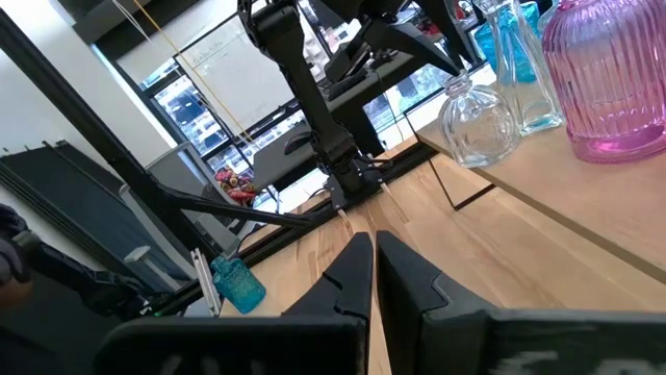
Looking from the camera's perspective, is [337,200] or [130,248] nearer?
[337,200]

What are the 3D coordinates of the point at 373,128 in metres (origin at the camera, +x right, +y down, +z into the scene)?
(0.110, -0.190, 1.089)

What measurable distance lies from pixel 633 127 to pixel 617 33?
0.061 m

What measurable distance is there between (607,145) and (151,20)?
144.53 inches

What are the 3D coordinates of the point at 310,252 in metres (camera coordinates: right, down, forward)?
(-0.057, 0.131, 0.680)

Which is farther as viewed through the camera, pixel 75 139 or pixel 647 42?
pixel 75 139

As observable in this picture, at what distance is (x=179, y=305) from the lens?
2.625ft

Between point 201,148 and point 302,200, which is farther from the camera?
point 201,148

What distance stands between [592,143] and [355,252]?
228 millimetres

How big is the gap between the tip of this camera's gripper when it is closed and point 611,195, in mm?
187

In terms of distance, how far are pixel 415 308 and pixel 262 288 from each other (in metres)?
0.628

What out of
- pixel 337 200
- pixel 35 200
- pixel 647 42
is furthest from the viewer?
pixel 35 200

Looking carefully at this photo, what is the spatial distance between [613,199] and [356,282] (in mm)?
213

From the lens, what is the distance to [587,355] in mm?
35

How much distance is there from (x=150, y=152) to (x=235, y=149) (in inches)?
31.53

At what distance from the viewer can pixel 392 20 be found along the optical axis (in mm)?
299

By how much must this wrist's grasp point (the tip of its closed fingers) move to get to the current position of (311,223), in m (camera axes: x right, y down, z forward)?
(-0.072, 0.061, 0.646)

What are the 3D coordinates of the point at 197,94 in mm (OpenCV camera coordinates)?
(-1381, -909, 3270)

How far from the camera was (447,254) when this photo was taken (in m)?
0.462

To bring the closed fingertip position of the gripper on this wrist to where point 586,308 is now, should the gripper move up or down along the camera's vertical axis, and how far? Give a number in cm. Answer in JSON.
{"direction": "down", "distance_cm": 9.2}

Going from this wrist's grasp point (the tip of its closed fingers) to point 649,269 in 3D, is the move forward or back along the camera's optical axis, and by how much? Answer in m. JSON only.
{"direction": "forward", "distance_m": 0.056}

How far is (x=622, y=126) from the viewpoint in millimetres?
216

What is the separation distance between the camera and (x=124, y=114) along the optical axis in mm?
3139

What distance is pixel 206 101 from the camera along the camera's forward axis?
10.813ft

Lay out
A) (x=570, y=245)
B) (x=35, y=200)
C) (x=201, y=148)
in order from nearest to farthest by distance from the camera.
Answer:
(x=570, y=245) → (x=35, y=200) → (x=201, y=148)

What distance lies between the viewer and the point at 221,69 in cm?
317.6

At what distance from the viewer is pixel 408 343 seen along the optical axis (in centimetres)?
6.8
